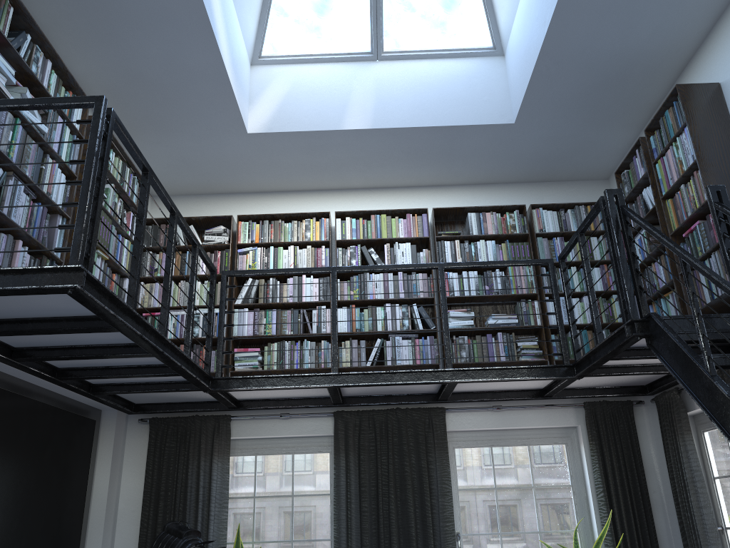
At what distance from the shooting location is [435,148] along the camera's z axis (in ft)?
18.3

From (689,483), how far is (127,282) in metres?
4.38

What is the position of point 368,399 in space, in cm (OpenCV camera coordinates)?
(3, 128, 537)

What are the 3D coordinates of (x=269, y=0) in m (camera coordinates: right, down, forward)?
(-0.78, -2.03, 5.17)

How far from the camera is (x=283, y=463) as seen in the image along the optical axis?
211 inches

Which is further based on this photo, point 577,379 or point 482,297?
point 482,297

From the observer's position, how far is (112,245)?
14.8ft

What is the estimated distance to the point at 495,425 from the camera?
210 inches

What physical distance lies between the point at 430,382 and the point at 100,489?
2730 mm

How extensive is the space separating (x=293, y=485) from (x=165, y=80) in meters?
3.38

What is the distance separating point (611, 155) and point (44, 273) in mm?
4900

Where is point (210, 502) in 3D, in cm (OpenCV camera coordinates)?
(-124, 203, 505)

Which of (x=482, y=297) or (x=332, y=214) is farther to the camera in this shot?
(x=332, y=214)

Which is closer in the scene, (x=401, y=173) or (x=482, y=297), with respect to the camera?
(x=482, y=297)

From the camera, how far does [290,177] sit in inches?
235

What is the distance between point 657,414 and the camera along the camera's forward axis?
532cm

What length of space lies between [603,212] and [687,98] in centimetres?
104

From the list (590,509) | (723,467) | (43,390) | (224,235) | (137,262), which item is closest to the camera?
(137,262)

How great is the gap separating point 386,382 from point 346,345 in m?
0.87

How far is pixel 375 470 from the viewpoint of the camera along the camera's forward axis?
202 inches

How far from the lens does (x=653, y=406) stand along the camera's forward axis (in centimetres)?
536

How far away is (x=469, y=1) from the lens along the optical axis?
5.26 m

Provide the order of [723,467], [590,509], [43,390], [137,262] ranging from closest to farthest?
[137,262], [43,390], [723,467], [590,509]
